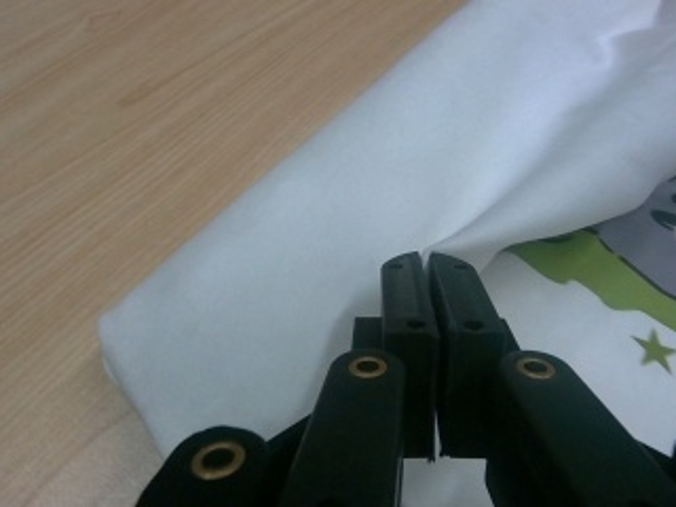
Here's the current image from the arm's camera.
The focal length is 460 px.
### Pixel x=649, y=36 to pixel x=417, y=381, how far?
A: 0.58 m B: 0.19 m C: 0.33 m D: 0.11 m
B: 0.19 m

### Judging by depth only, is pixel x=649, y=36 nearer to the viewer than pixel x=489, y=210?
A: Yes B: No
B: No

### Give an estimate of the distance between pixel x=489, y=210 and pixel x=463, y=43.
A: 0.08 m B: 0.04 m
A: 0.08 m

### Pixel x=351, y=235 and pixel x=417, y=381: which is further from the camera?
A: pixel x=351, y=235 B: pixel x=417, y=381
A: pixel x=351, y=235

### What's the range from the camera to pixel x=463, y=43?
A: 0.18 m B: 0.27 m
A: 0.18 m

